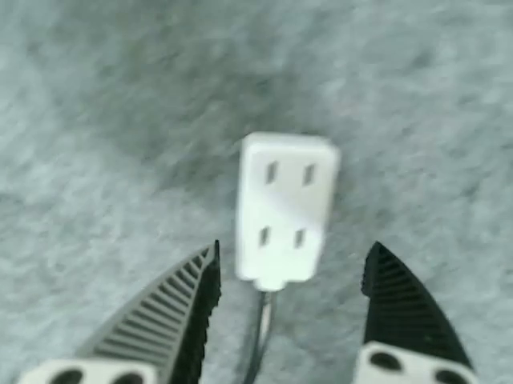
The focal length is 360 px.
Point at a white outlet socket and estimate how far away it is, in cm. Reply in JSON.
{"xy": [284, 212], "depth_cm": 12.4}
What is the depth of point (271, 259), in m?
0.132
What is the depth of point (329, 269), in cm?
15.3
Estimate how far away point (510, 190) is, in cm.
13.9
